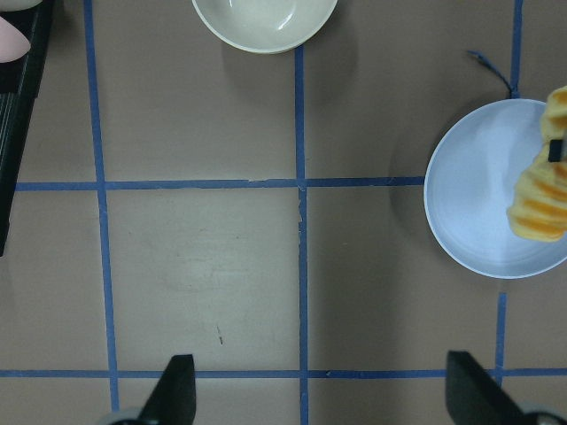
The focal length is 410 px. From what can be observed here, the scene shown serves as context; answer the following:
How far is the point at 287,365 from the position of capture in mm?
511

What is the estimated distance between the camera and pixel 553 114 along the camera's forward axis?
316mm

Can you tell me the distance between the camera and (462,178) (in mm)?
476

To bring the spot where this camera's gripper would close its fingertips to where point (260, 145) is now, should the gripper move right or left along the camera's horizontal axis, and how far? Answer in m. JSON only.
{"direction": "left", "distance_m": 0.043}

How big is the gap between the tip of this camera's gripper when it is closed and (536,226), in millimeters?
314

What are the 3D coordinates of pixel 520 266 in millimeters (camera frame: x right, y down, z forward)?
(271, 60, 474)

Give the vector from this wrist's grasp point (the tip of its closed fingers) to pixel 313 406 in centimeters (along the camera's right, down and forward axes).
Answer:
(2.2, 18.5, 35.7)

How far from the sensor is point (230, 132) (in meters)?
0.48

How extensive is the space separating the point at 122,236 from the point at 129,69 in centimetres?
19.6

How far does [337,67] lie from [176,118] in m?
0.19

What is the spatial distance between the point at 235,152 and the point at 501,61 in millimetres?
318

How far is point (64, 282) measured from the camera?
50.5 cm

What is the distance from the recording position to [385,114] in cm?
47.0

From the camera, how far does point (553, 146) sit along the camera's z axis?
324mm

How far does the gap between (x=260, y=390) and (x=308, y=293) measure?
0.14 meters

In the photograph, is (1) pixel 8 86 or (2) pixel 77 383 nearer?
(1) pixel 8 86

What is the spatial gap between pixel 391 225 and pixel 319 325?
150 mm

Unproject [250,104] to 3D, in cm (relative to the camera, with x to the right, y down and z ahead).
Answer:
(-4.1, -12.6, 47.3)

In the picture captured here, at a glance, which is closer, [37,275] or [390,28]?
[390,28]

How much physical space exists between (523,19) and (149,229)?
48.9 cm

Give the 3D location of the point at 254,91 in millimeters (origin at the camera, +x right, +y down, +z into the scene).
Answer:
(-36, -140, 471)

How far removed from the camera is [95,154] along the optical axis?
48.4 cm

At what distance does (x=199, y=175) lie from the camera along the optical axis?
1.590ft

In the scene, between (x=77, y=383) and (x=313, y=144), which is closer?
(x=313, y=144)

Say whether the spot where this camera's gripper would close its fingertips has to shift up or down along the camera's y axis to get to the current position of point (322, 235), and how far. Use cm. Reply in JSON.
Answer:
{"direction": "up", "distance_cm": 3.2}
